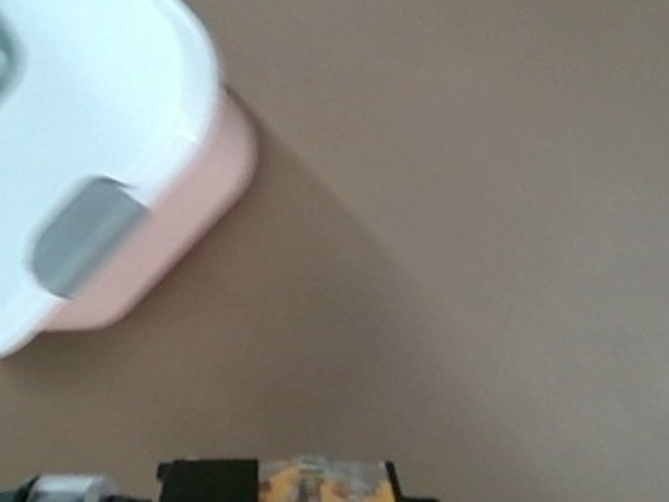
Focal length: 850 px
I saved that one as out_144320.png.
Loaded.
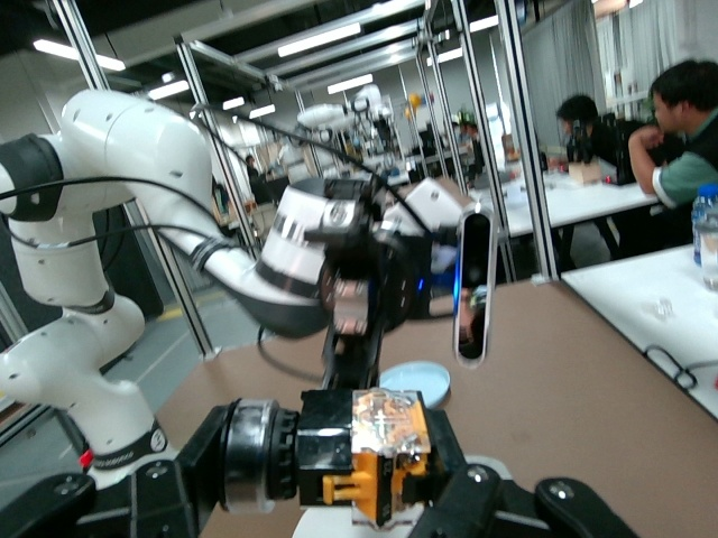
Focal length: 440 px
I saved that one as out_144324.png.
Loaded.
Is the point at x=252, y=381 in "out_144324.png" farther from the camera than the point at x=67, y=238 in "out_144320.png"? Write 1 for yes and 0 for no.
1
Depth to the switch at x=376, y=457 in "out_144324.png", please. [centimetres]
12.5
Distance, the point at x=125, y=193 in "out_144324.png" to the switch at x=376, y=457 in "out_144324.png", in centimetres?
52.0
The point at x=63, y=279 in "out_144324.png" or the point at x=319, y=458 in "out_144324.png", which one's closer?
point at x=319, y=458 in "out_144324.png"
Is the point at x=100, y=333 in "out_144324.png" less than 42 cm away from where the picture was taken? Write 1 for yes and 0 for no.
0
